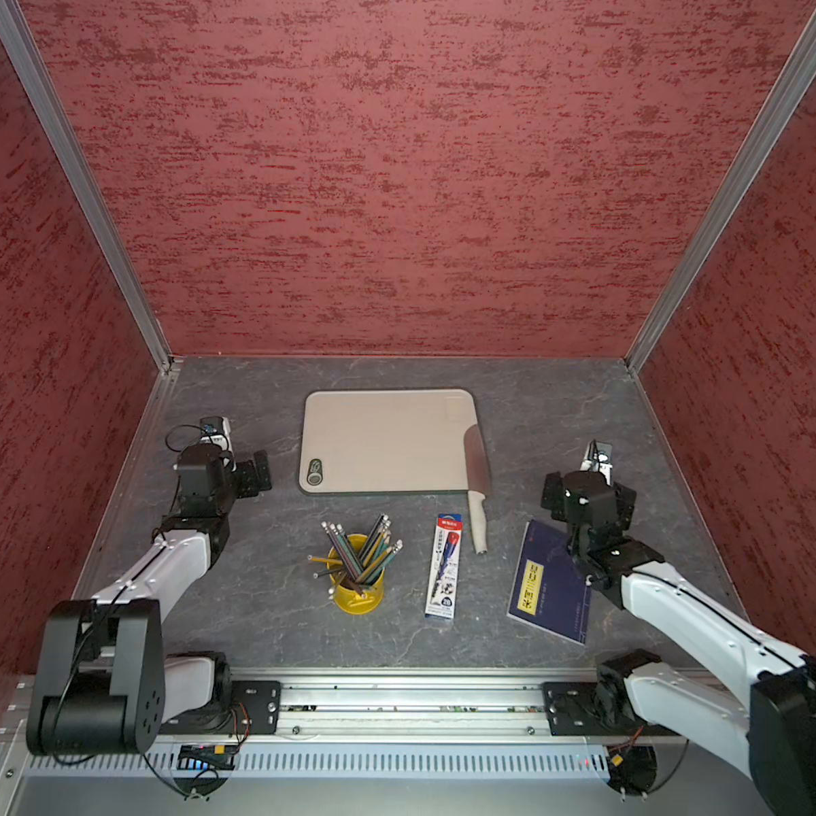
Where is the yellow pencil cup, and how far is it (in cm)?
(347, 597), 76.9 cm
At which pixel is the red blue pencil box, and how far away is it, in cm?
(446, 547), 90.7 cm
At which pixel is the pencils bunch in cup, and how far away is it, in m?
(357, 572), 0.816 m
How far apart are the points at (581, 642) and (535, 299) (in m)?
0.711
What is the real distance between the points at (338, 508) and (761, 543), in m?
0.759
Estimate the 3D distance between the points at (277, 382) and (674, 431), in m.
0.929
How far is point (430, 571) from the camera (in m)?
0.882
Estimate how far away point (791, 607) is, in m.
0.801
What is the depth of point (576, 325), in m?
1.198
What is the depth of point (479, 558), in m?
0.908
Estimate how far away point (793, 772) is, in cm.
40.6
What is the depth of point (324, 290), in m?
1.115
